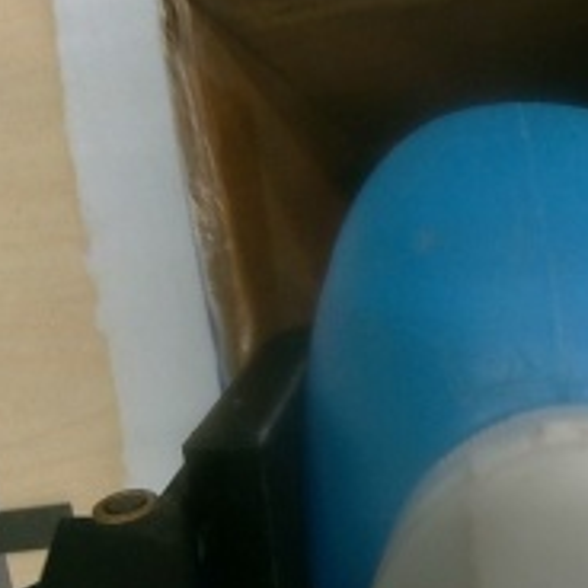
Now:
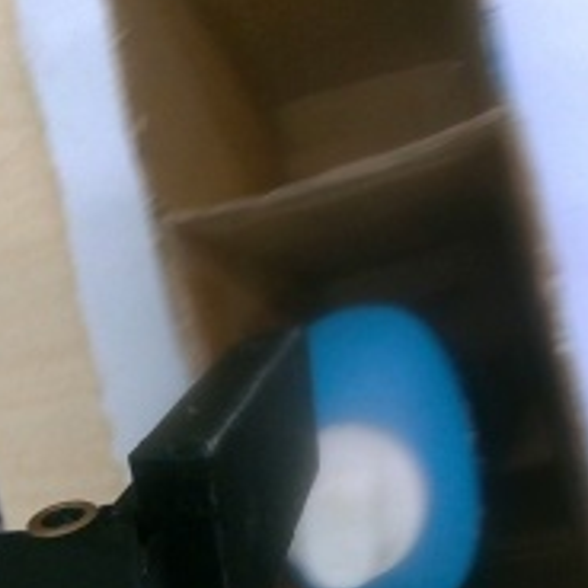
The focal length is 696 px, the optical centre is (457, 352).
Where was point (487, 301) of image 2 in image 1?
hidden
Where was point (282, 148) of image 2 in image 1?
out of view
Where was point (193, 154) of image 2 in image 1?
out of view
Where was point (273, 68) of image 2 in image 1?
out of view
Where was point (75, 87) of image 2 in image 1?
out of view
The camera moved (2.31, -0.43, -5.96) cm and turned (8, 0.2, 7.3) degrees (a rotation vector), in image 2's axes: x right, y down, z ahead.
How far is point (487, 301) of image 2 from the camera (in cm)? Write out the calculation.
Same point in image 1: hidden, so can't triangulate
Depth ≈ 33.2 cm
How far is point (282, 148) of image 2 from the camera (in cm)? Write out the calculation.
Same point in image 1: out of view, so can't triangulate
Depth ≈ 33.9 cm
